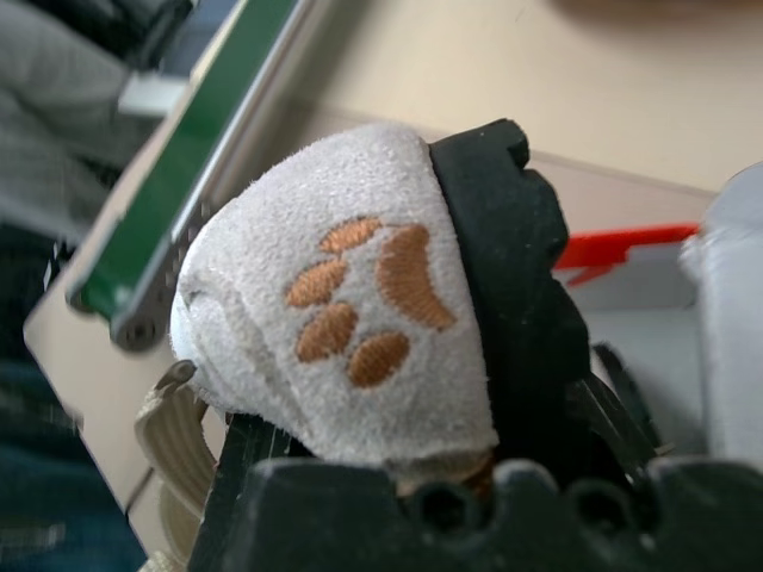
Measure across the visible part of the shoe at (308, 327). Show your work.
True size ~ 4.6 cm
Endpoints: (179, 359), (468, 288)
Size in pixels = sqrt((468 - 179)**2 + (359 - 288)**2) = 298 px
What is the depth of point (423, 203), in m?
0.066
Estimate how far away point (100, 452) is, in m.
0.383
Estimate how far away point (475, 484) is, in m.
0.064
